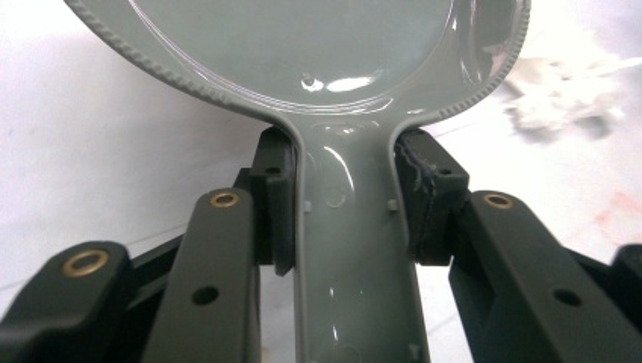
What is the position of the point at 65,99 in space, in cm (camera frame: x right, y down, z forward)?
(-12.7, -4.1, 16.3)

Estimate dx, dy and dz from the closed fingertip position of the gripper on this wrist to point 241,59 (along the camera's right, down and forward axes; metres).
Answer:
(-0.033, -0.039, 0.009)

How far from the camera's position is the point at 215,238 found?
65mm

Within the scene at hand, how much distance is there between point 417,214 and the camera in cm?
8.7

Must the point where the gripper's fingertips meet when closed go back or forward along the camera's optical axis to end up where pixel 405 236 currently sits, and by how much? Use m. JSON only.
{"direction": "back", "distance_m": 0.017}

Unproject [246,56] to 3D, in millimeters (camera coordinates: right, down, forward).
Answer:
(-27, -45, 118)

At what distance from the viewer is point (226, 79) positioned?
11.3 centimetres

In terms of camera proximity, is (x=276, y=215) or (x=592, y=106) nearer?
(x=276, y=215)

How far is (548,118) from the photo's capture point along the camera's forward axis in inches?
8.79

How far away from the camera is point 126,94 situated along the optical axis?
17.2 cm

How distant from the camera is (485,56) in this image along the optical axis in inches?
5.04

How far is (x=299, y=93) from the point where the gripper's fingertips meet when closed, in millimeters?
32

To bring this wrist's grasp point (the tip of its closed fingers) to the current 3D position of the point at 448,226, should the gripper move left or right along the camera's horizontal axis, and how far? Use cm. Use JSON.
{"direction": "right", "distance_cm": 2.8}

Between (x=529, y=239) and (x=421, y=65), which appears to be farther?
(x=421, y=65)

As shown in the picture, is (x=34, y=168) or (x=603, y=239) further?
(x=603, y=239)

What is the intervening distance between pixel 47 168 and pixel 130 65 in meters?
0.070

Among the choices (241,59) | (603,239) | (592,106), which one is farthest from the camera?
(592,106)

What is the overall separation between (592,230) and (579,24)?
9.28 inches

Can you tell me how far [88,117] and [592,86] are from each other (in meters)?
0.328

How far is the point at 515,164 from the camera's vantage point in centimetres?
21.5

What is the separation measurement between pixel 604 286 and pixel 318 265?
0.205 ft

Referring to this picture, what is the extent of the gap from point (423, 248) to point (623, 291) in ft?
0.130

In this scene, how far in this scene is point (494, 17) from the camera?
0.449ft

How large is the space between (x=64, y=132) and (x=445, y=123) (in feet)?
0.705

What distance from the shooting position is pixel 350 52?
0.421 ft

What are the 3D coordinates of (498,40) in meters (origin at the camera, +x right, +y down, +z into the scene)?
(0.071, -0.056, 0.130)

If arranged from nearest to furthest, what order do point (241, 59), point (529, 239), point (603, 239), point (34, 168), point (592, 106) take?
point (529, 239) < point (241, 59) < point (34, 168) < point (603, 239) < point (592, 106)
